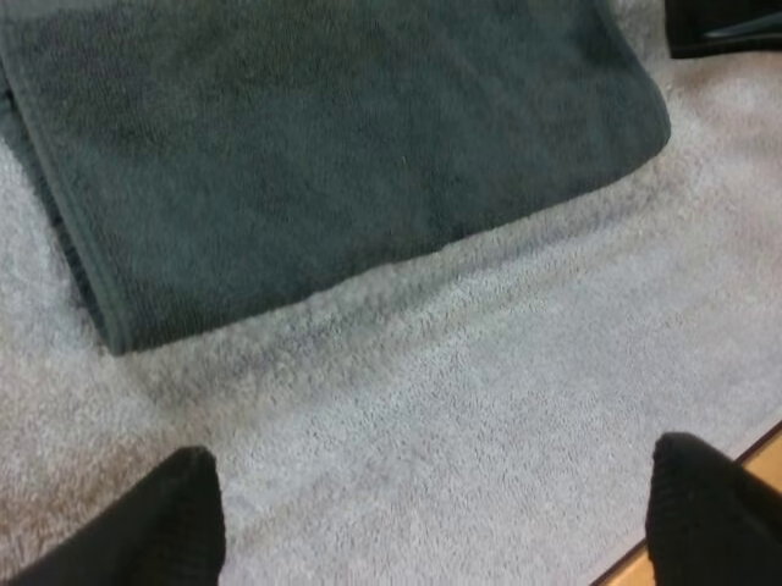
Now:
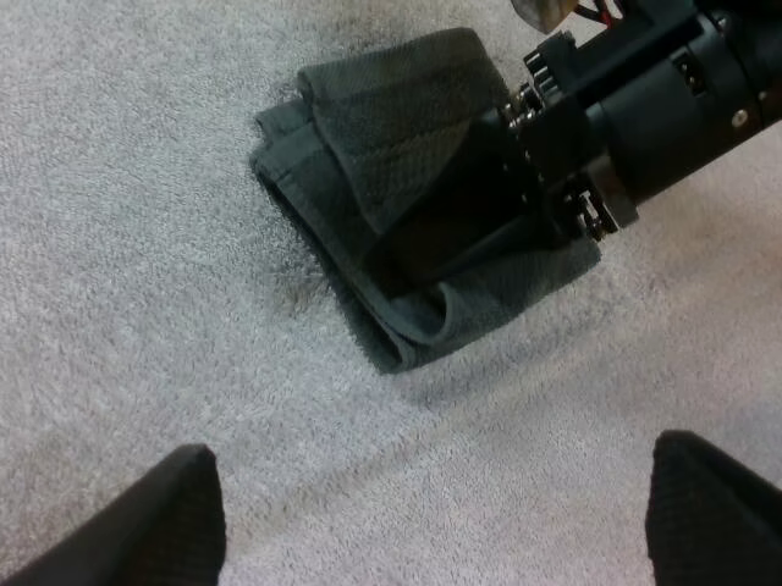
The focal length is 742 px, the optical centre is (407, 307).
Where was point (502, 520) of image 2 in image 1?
[529, 404]
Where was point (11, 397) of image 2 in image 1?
[29, 252]
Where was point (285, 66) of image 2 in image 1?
out of view
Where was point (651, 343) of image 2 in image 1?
[694, 234]
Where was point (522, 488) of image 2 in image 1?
[550, 374]
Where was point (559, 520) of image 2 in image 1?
[586, 407]
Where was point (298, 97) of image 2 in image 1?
out of view
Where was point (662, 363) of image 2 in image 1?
[704, 255]
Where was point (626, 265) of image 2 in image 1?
[673, 150]
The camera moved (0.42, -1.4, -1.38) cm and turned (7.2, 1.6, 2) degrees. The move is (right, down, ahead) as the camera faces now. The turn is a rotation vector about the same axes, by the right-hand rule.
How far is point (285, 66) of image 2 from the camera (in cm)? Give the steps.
Same point in image 1: out of view, so can't triangulate
Depth by eye ≈ 36.3 cm
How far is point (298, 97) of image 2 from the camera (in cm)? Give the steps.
Same point in image 1: out of view, so can't triangulate
Depth by eye ≈ 36.2 cm
